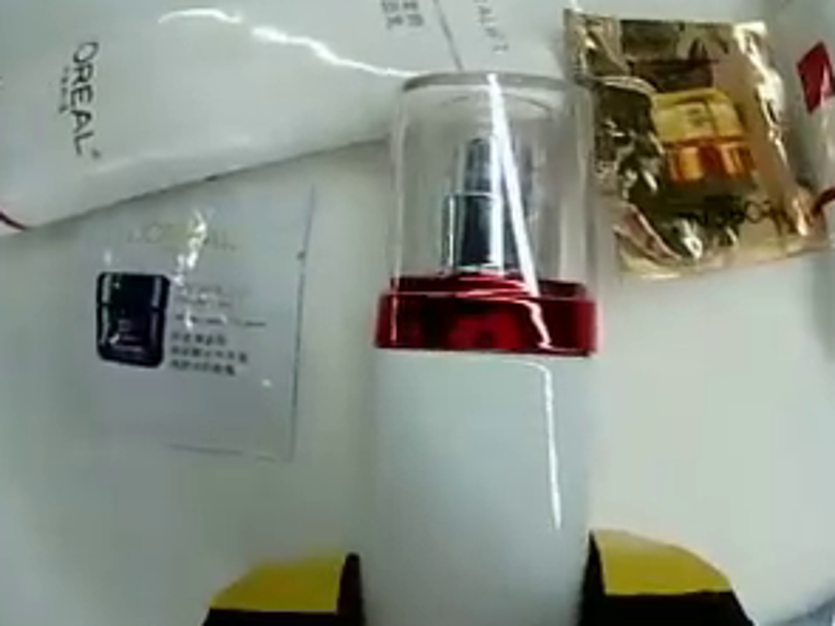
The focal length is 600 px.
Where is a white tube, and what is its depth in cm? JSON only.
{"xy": [290, 69], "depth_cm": 12.3}
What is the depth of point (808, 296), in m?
0.13
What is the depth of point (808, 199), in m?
0.13
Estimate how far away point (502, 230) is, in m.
0.10
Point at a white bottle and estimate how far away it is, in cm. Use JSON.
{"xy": [471, 533], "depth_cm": 8.6}
